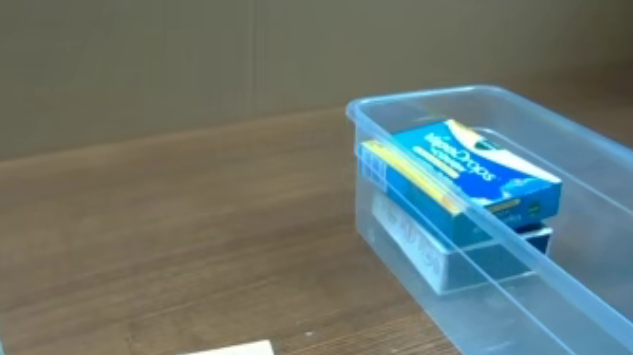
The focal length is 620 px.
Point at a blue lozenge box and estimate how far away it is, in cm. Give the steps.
Position in the image: (500, 181)
Edges: (388, 145), (530, 225)
Span in the image = √((530 − 388)² + (225 − 145)²) = 163 px
Real span ≈ 10.1 cm
Distance from the camera = focal length × real span ÷ span in the image = 620 × 10.1 ÷ 163 = 38.4 cm
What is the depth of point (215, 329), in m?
0.38
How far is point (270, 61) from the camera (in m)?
0.65
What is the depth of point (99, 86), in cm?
58.7
